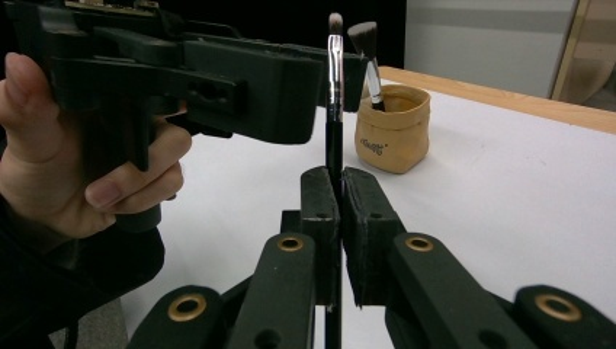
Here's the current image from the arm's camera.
| the tan cup seen at (392, 141) grip opening | 76mm |
| depth of the tan cup seen at (392, 141) | 332mm |
| the tan cup seen at (392, 141) ↔ the thin brush seen at (362, 32) distance | 113mm |
